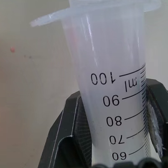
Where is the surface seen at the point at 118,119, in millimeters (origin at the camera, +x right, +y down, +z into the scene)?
(16, 16, 75)

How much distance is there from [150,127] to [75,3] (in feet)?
0.22

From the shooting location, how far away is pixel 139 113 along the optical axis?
0.08m

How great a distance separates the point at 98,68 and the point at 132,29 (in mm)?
22

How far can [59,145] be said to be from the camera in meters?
0.06

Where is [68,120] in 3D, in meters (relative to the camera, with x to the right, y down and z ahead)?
(-0.006, 0.015, 0.069)

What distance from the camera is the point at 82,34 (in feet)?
0.22

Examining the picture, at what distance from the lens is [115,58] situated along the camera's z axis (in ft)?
0.22

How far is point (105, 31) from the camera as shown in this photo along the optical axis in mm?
64

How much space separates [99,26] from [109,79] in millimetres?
22

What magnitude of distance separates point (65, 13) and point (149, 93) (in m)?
0.05

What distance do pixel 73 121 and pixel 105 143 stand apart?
2.5cm

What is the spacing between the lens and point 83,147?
0.226ft

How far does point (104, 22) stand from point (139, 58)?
0.02 m

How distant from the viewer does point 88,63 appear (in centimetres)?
6.9

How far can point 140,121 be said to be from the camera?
0.08 meters

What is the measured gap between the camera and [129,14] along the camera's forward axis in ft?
0.21

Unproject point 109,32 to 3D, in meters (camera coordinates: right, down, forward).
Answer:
(0.010, -0.021, 0.064)
